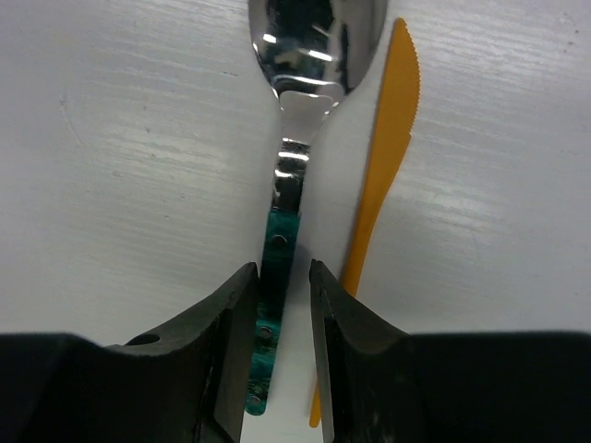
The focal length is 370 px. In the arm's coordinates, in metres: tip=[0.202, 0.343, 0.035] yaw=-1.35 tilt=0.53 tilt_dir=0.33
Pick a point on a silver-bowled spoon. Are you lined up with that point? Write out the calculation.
Silver-bowled spoon: at (315, 46)
Spot straight below the gripper: (284, 270)
Gap right in the picture ≈ 0.012 m
Gap up in the picture ≈ 0.082 m
Picture right, in the arm's axes = (cos(yaw), sin(yaw)) = (cos(-1.35), sin(-1.35)) = (0.219, -0.976)
Picture up, in the arm's axes = (-sin(yaw), cos(yaw)) = (0.976, 0.219)
Move = gap right × picture right + gap up × picture up = 0.012 × (0.219, -0.976) + 0.082 × (0.976, 0.219) = (0.083, 0.006) m
New position = tip + move = (0.202, 0.343) + (0.083, 0.006) = (0.285, 0.349) m
Length of the move = √(0.083² + 0.006²) = 0.083 m
Lined up (within 0.02 m)? 0.083 ≥ 0.02, so no
